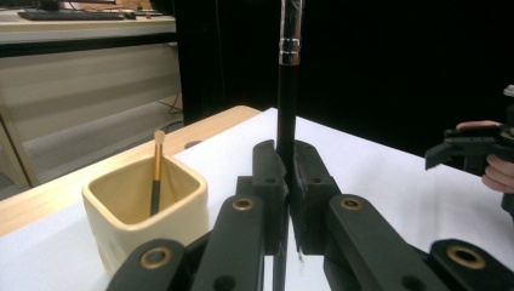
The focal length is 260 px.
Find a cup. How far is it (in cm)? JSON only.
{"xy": [146, 205], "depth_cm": 27.3}
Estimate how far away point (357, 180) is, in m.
0.448
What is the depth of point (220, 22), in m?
1.375
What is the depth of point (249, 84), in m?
1.394
